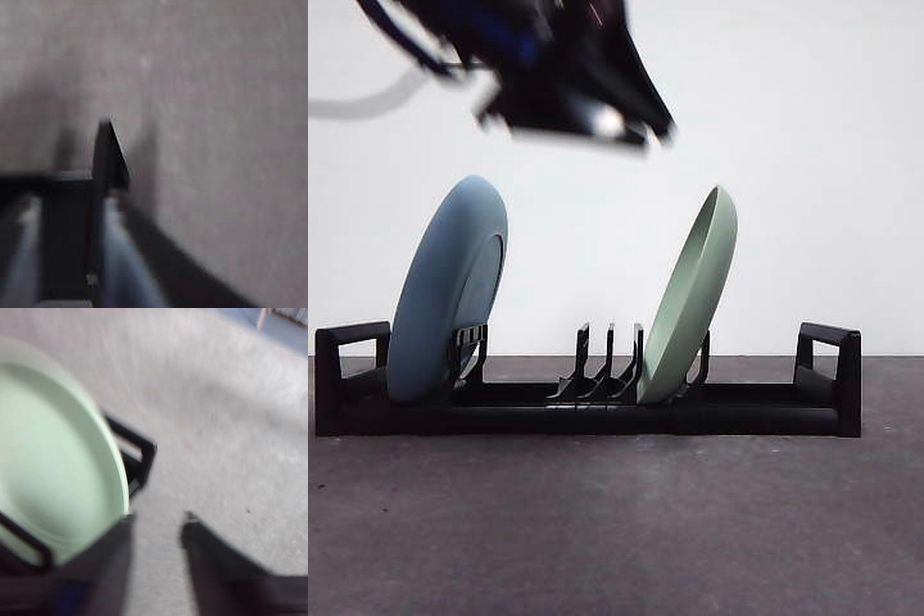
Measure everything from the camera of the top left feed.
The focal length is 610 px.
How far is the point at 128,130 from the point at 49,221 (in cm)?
10.1

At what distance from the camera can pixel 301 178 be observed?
46.5 centimetres

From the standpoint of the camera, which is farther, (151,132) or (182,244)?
(151,132)

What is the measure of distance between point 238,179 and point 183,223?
53 mm

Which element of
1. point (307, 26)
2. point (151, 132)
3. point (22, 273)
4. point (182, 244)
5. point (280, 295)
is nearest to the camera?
point (22, 273)

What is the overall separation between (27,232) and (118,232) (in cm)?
1.6

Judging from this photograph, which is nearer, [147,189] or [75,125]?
[147,189]

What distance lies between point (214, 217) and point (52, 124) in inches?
6.38

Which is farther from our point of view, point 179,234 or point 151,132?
point 151,132

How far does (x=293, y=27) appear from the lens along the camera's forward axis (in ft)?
1.781

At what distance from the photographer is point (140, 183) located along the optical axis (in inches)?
18.90

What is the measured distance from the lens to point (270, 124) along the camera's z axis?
0.493 metres

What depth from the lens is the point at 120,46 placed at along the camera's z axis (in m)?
0.561

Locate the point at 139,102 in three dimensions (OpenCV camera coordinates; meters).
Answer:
(-0.012, -0.044, 0.523)

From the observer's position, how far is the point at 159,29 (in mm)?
565

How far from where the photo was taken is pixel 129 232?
0.110 meters

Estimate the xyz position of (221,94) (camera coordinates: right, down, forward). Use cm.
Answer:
(5.6, -5.0, 51.5)

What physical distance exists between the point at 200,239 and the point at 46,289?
0.113m

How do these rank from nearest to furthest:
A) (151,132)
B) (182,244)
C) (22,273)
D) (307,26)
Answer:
(22,273) → (182,244) → (151,132) → (307,26)

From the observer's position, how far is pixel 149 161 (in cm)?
49.0

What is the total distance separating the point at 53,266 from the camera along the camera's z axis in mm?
447

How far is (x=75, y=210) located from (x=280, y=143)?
6.45 inches

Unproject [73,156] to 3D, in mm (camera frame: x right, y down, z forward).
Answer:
(-65, 3, 501)
